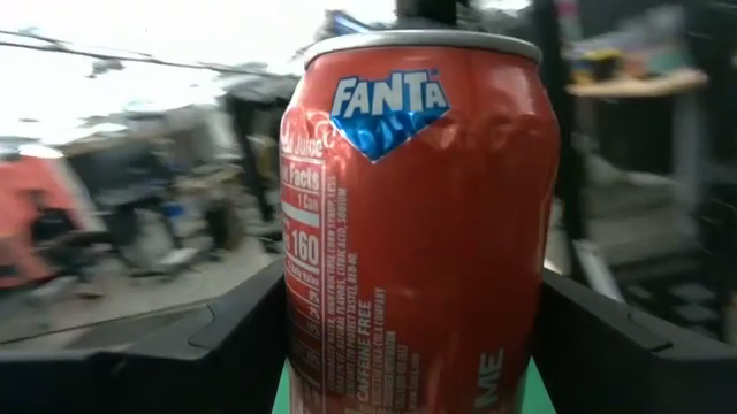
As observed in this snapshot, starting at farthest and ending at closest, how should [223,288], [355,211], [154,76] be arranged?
[154,76], [223,288], [355,211]

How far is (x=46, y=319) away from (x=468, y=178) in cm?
504.4

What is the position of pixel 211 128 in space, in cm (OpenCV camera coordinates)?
(-181.7, -93.3, 421.0)

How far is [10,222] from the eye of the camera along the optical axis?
3.545 m

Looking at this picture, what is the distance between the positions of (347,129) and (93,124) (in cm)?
471.8

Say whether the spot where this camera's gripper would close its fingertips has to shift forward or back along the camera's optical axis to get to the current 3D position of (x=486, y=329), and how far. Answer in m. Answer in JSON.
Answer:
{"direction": "back", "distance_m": 0.035}

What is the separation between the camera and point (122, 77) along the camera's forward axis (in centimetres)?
376.8

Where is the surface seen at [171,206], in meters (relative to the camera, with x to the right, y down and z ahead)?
(-2.254, -0.046, 4.166)

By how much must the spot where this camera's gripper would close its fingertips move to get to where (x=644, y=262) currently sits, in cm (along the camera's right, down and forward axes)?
(48.4, 7.6, 56.1)

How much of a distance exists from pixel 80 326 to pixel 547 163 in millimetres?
4412

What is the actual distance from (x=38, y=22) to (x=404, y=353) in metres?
4.535

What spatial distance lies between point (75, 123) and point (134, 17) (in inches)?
47.39

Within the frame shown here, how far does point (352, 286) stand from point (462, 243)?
23 mm

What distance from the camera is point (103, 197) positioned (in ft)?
12.526

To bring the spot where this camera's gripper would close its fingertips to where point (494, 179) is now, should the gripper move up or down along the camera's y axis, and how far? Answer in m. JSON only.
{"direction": "up", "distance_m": 0.025}

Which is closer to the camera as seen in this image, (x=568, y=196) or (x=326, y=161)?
(x=326, y=161)

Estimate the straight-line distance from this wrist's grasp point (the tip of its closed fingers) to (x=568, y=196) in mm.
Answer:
584

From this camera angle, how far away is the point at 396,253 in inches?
2.78

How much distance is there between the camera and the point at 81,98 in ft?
12.033

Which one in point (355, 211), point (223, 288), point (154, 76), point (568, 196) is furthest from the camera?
point (154, 76)

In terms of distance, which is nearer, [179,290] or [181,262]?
[179,290]

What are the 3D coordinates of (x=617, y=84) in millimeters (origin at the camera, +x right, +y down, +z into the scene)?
(1528, -783, 2294)

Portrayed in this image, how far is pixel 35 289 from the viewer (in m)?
3.861

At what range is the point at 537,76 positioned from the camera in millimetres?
79

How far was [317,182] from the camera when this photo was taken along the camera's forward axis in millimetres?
73

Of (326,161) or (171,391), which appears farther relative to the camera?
(326,161)

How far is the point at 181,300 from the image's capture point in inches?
133.18
